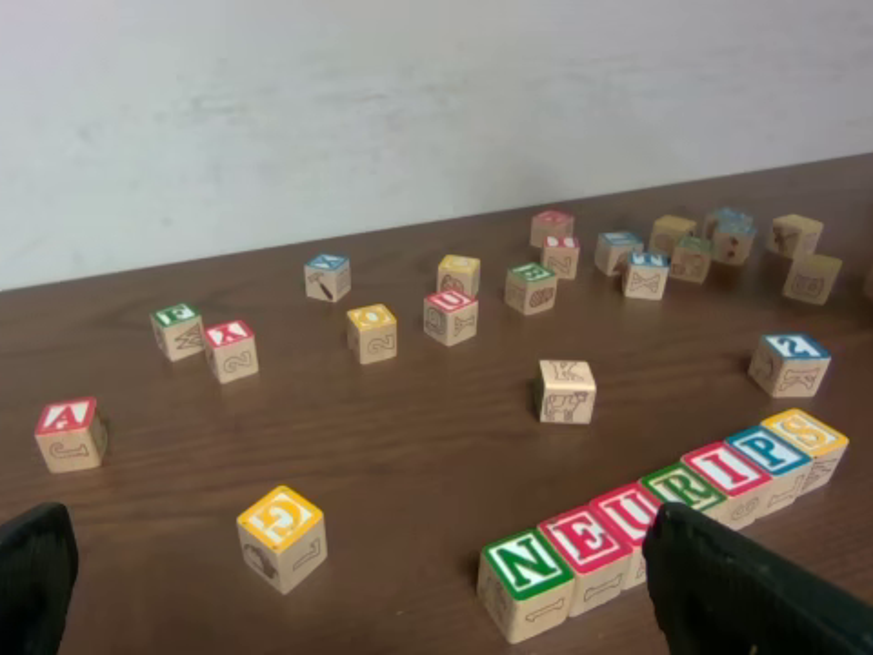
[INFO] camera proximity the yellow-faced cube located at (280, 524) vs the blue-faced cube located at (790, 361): the yellow-faced cube
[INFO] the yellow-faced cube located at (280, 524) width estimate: 1.6 in
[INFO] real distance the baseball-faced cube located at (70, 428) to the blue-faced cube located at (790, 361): 17.2 in
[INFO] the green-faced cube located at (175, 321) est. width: 1.3 in
